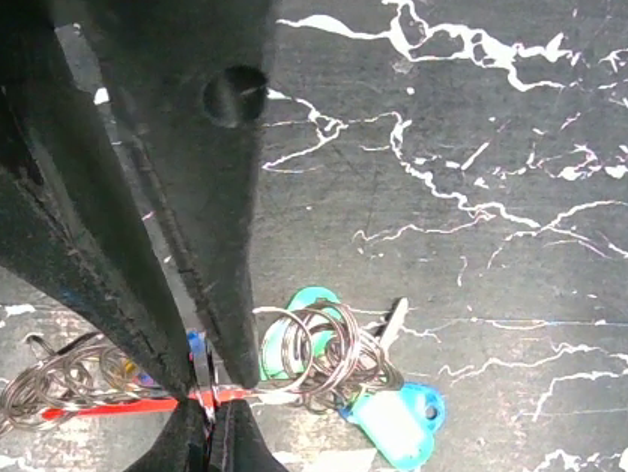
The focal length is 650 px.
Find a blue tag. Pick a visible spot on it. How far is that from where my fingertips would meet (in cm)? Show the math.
Where the fingertips would meet: at (213, 411), depth ≈ 14.9 cm
Blue tag: at (398, 417), depth ≈ 28.2 cm
Forward = object depth − fingertip depth = 28.2 − 14.9 = 13.3 cm
Right of the fingertips ≈ 7.3 cm
Down from the fingertips ≈ 1.8 cm
Straight-line distance = √(forward² + right² + down²) = √(13.3² + 7.3² + 1.8²) = 15.3 cm
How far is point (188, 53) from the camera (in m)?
0.07
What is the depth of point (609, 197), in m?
0.29
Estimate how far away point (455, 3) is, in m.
0.29
